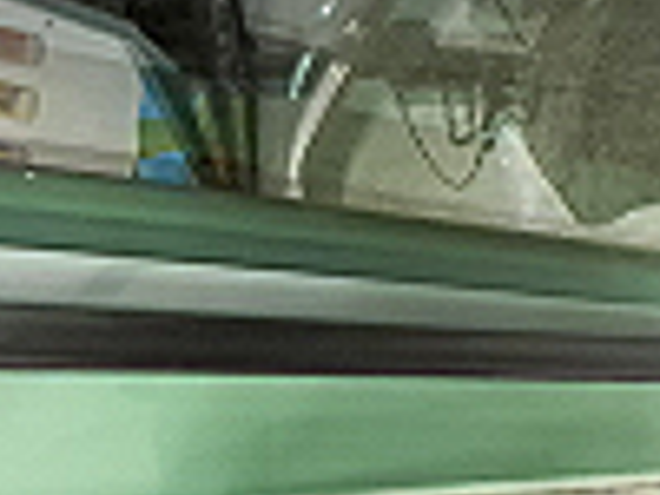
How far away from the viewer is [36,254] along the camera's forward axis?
0.170 m

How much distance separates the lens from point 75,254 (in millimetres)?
173

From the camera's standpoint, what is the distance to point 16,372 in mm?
176

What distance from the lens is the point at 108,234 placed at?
0.577ft

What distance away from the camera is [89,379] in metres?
0.183

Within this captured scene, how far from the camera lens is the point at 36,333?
0.580 ft

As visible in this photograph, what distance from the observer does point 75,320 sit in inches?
7.10
